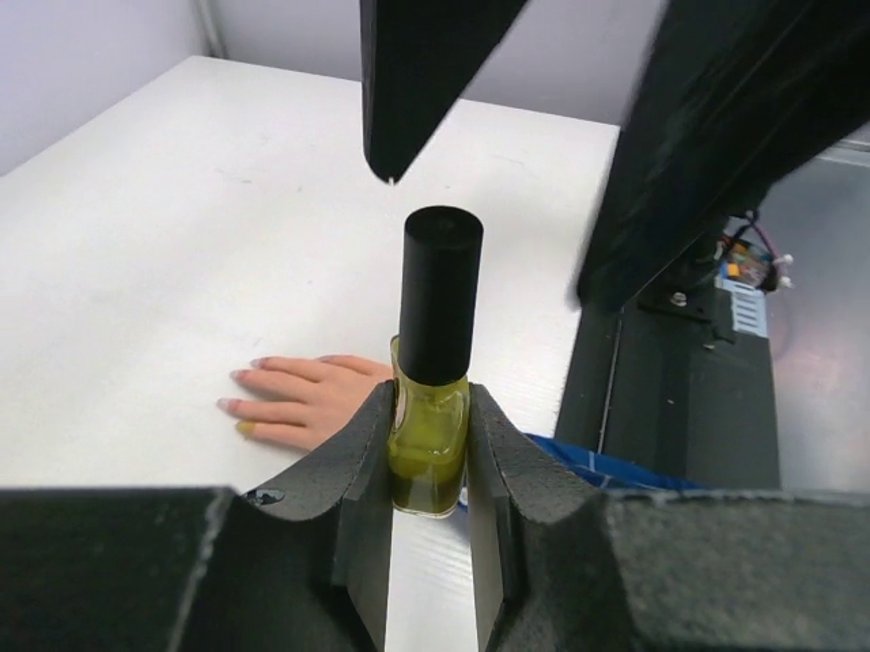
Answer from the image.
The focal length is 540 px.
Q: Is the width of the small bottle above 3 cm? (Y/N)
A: N
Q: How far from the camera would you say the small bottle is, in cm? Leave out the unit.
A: 12
